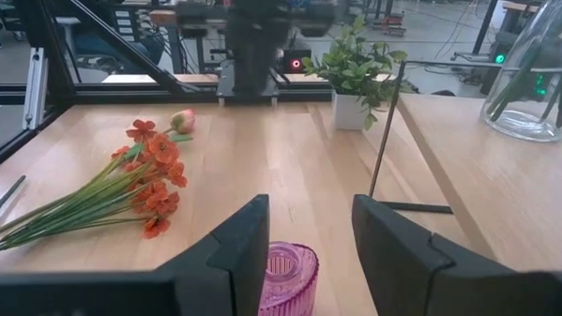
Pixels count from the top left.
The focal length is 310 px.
How far does the point at [357, 75] sit from the pink vase @ [287, 282]?
Roughly 0.352 m.
Which of the point at [297, 233] and the pink vase @ [287, 282] is at the front, depth-wise?
The pink vase @ [287, 282] is in front.
What distance is the point at [357, 75] from the camera at?
0.462 m, roughly.
How do the point at [15, 94] and the point at [25, 223] compare, which is closer to the camera?
It looks like the point at [25, 223] is nearer.
Can you tell how far the point at [433, 127] is from the camera?
Maybe 0.232 m.
Camera distance of the point at [50, 231]?
Estimated at 0.317 m.
Estimate the camera's range to the point at [112, 190].
Roughly 0.347 m.
